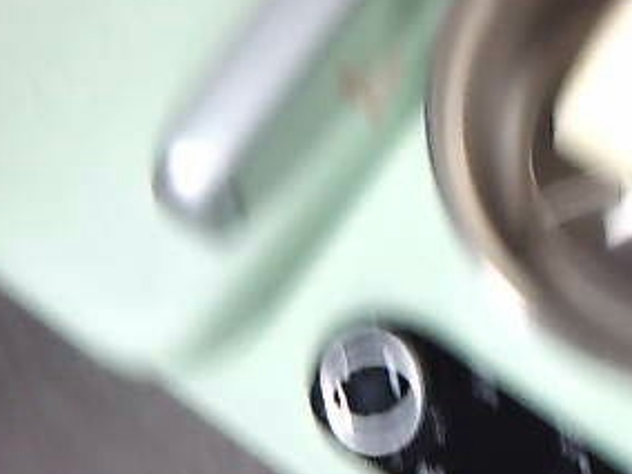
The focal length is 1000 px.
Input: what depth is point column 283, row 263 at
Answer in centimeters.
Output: 32.6cm.
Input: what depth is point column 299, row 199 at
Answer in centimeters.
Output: 31.3cm.
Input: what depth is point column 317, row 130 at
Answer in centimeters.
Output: 30.6cm.
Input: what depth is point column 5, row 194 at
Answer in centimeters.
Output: 33.1cm.
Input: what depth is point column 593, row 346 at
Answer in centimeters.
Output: 23.0cm.
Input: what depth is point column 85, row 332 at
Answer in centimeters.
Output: 32.5cm.
